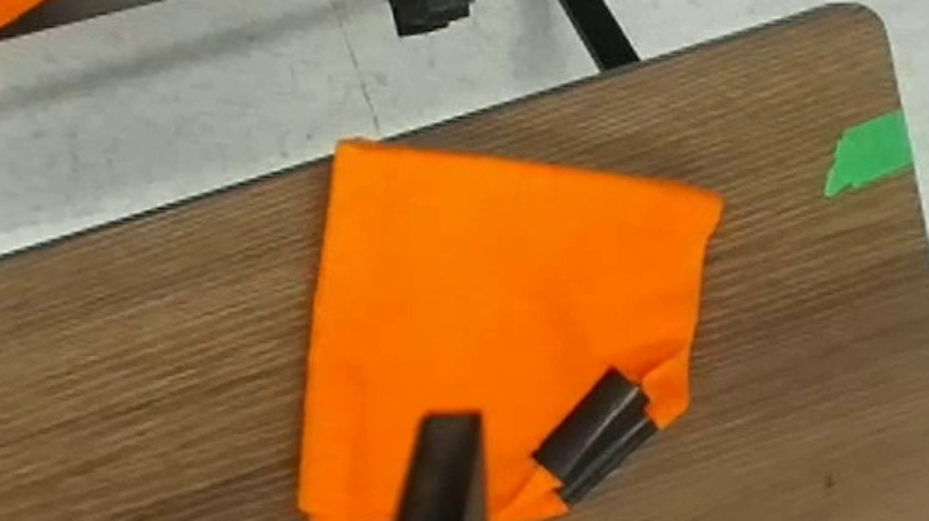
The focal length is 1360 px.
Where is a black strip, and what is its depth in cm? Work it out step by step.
Position in the image: (594, 434)
Endpoints: (554, 478), (642, 390)
Size in the image = √((642 − 554)² + (478 − 390)²) = 124 px
Actual size ≈ 5.1 cm
Depth = focal length × actual size / size in the image = 1360 × 5.1 / 124 = 55.9 cm
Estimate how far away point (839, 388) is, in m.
0.59
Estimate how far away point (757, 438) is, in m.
0.59
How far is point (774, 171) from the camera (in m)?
0.56
